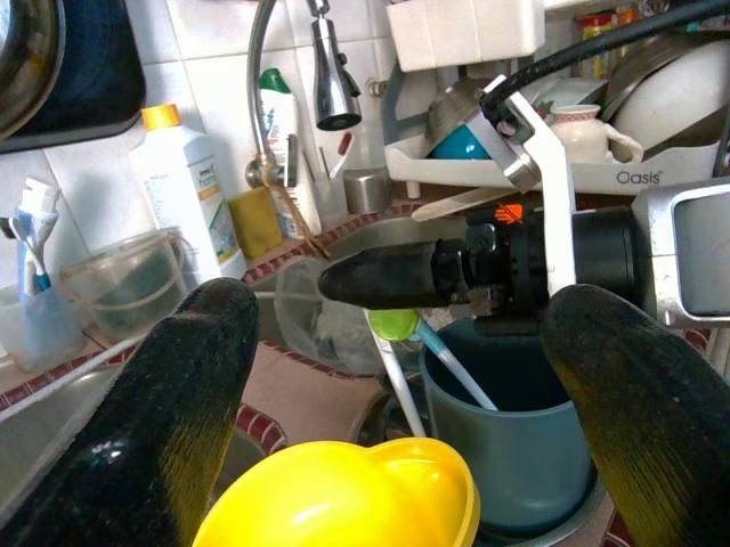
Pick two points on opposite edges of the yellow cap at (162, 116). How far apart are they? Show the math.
Real span ≈ 3.9 cm
Edges: (142, 120), (178, 113)
Span in the image = √((178 - 142)² + (120 - 113)²) = 37 px
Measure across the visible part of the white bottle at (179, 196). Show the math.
Real span ≈ 8.3 cm
Edges: (149, 205), (220, 186)
Span in the image = √((220 - 149)² + (205 - 186)²) = 73 px
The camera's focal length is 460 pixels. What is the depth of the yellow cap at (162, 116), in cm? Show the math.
Depth = focal length · real span / span in the image = 460 · 3.9 / 37 = 48.5 cm
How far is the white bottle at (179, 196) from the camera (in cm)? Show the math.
Depth = focal length · real span / span in the image = 460 · 8.3 / 73 = 52.3 cm
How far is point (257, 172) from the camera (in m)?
0.672
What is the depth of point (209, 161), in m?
0.546
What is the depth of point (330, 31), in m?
0.497
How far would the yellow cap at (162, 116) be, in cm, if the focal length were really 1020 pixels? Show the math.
Depth = focal length · real span / span in the image = 1020 · 3.9 / 37 = 107.5 cm
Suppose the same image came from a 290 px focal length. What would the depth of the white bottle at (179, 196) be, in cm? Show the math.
Depth = focal length · real span / span in the image = 290 · 8.3 / 73 = 33.0 cm
